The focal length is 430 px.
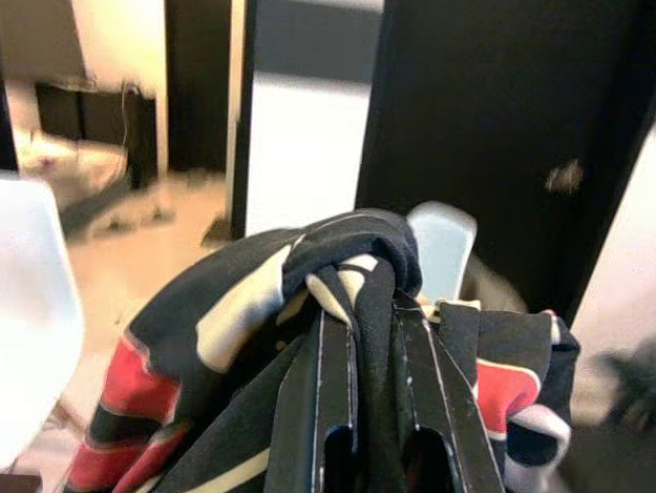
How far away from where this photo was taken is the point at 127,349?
118 mm

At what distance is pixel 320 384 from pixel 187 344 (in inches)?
1.88

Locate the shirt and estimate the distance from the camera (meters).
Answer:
(338,242), 0.101 meters

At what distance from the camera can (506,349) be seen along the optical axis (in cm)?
11.3

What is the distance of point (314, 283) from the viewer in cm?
9.4

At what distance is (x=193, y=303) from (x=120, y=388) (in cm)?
3.3

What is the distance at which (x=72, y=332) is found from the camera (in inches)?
33.40

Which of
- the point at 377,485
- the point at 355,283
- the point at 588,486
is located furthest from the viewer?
the point at 588,486

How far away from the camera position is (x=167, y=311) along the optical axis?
0.114 m

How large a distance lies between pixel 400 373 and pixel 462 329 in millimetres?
39

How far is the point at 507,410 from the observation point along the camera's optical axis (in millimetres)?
101

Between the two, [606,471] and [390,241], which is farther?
[606,471]

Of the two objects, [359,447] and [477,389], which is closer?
[359,447]

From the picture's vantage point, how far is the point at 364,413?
0.075 m

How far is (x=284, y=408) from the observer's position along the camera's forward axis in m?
0.073

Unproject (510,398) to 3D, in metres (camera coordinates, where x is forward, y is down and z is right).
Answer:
(0.101, 0.036, 0.043)

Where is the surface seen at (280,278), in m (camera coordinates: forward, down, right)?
(0.098, 0.007, -0.011)

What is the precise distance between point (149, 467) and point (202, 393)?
2.3cm
